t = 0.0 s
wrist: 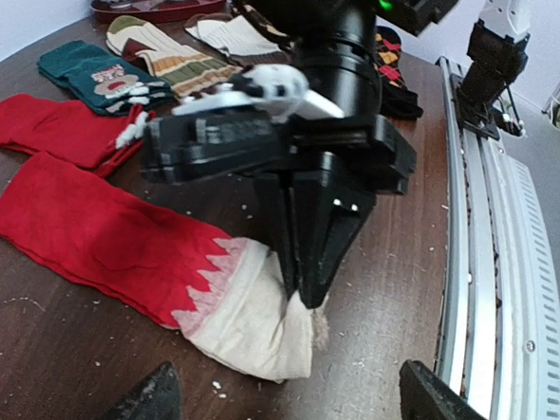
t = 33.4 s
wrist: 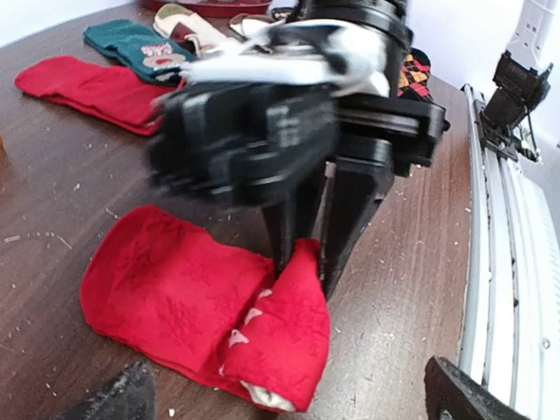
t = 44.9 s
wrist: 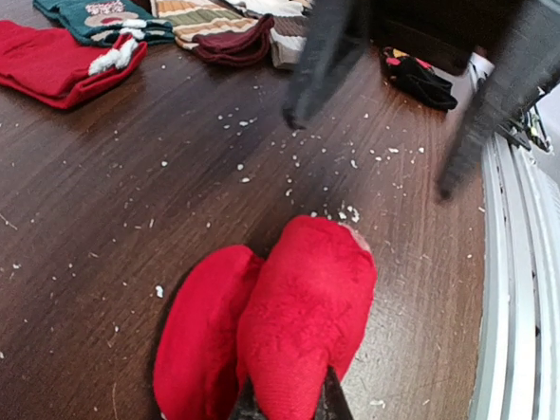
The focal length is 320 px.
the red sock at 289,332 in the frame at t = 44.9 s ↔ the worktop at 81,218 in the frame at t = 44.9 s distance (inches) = 4.4
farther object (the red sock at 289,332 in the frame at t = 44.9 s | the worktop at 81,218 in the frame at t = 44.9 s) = worktop
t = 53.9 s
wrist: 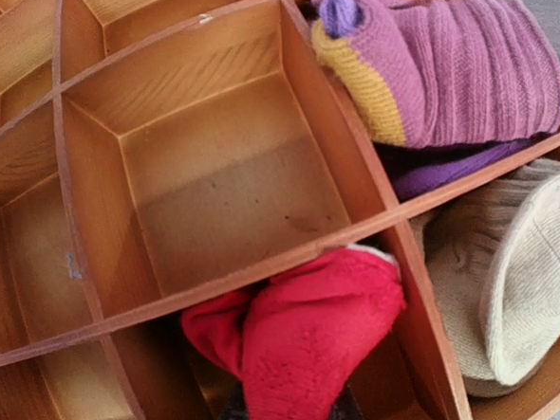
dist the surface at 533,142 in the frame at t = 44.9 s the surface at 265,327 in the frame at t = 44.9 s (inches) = 19.5
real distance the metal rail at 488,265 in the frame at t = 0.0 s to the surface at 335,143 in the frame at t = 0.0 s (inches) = 7.5
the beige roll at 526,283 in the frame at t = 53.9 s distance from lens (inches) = 2.8
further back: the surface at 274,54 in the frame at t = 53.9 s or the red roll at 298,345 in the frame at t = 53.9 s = surface at 274,54 in the frame at t = 53.9 s
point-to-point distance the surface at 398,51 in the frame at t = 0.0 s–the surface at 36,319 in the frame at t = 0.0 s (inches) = 24.2
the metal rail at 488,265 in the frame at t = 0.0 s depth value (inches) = 9.2
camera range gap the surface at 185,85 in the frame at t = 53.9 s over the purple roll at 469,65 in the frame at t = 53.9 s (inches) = 1.8
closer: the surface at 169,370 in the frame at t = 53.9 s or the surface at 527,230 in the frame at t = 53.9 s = surface at 527,230 in the frame at t = 53.9 s
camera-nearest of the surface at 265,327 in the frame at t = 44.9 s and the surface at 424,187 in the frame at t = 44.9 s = surface at 265,327 in the frame at t = 44.9 s
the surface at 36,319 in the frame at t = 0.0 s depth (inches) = 6.1
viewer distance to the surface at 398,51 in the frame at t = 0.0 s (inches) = 19.7
